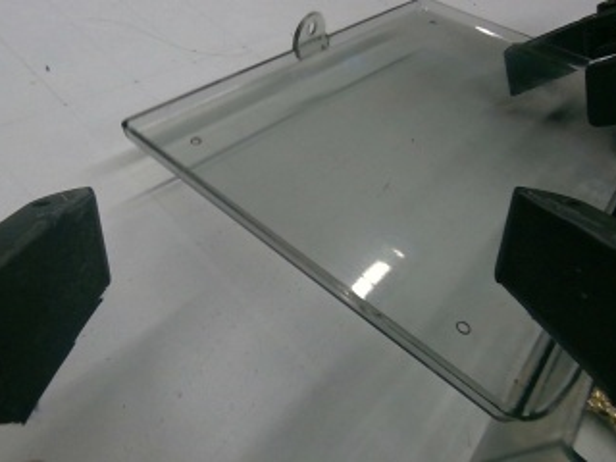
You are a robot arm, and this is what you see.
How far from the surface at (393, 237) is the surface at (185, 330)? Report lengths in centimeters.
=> Approximately 8.1cm
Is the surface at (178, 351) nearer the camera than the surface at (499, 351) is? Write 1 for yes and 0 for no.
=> 1
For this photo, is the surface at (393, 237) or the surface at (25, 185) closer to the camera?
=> The surface at (25, 185)
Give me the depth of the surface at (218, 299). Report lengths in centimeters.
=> Approximately 12.2cm
